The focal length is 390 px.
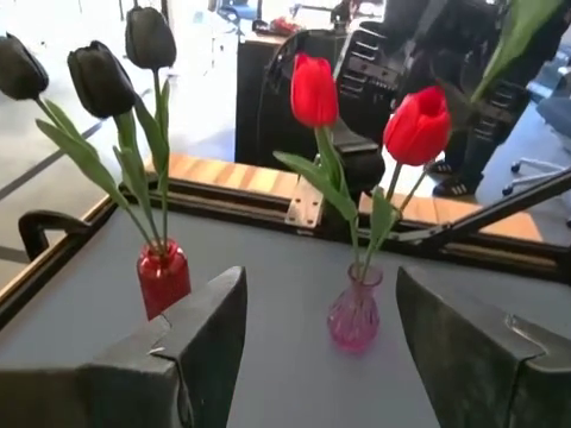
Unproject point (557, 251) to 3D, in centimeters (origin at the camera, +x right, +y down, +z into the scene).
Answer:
(42.1, 5.8, 58.8)

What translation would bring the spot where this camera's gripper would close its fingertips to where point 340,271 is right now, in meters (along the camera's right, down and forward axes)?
(0.070, 0.064, 0.451)

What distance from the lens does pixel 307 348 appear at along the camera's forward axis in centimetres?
45.0

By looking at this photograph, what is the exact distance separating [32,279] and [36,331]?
2.94 inches

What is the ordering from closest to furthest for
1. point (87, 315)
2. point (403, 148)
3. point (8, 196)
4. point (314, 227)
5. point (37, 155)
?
point (403, 148), point (87, 315), point (314, 227), point (8, 196), point (37, 155)

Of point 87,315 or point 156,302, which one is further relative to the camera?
point 87,315

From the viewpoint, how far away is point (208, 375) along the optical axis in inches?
2.81

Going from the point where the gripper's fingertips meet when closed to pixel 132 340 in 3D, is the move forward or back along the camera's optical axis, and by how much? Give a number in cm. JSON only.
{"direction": "back", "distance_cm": 4.4}

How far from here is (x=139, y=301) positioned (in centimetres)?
48.8

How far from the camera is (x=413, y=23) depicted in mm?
317

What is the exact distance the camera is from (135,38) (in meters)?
0.278

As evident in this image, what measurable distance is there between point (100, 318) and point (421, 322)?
0.463 meters

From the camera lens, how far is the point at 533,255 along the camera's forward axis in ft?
1.969

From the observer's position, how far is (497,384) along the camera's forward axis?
6.3 centimetres

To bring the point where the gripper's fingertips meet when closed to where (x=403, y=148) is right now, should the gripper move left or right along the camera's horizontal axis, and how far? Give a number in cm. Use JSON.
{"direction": "right", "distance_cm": 5.8}

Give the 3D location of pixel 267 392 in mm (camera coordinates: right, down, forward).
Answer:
(-19, 189, 403)

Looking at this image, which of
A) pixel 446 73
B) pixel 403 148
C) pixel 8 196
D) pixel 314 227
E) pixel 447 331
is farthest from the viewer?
pixel 8 196

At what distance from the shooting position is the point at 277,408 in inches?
15.38

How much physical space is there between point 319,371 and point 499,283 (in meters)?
0.317

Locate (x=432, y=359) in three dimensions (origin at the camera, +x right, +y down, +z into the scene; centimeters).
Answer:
(3.3, 3.2, 8.5)

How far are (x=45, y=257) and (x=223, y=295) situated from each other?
53.4 cm

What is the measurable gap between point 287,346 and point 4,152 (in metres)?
2.621

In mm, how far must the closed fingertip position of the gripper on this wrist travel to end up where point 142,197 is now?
234

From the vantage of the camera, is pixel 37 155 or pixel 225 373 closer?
pixel 225 373

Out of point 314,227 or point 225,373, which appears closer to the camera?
point 225,373

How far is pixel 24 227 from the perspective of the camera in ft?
1.827

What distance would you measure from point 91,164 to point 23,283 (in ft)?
0.856
